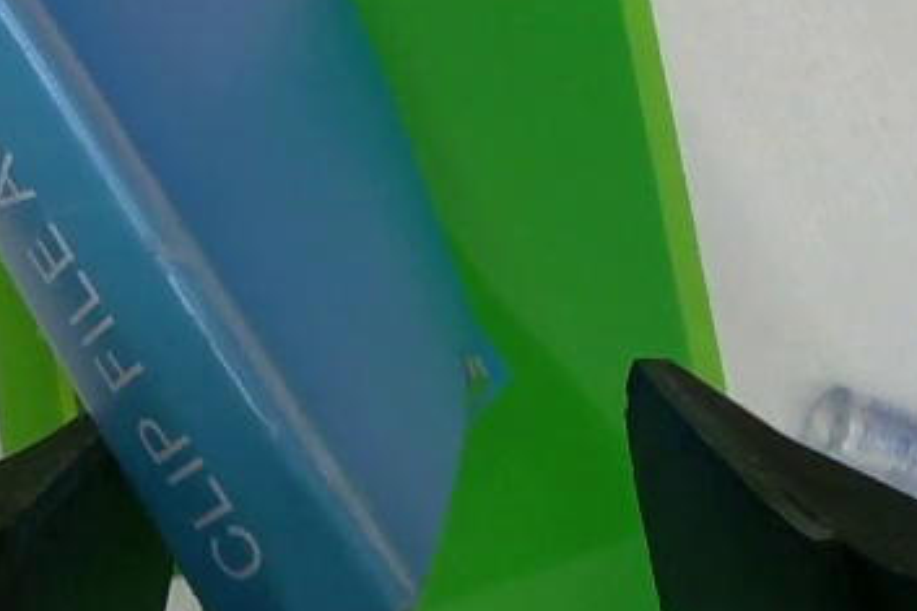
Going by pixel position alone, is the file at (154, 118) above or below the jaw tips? above
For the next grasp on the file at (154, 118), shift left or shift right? left
